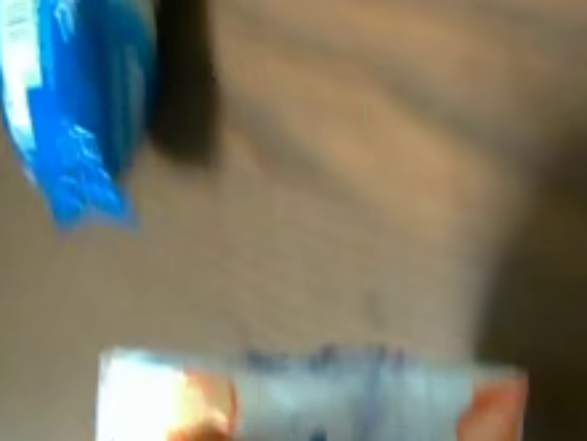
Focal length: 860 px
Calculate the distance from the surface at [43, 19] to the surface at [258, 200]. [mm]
about 55 mm
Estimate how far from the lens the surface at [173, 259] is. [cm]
about 19.6 cm
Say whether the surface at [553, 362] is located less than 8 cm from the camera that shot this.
no
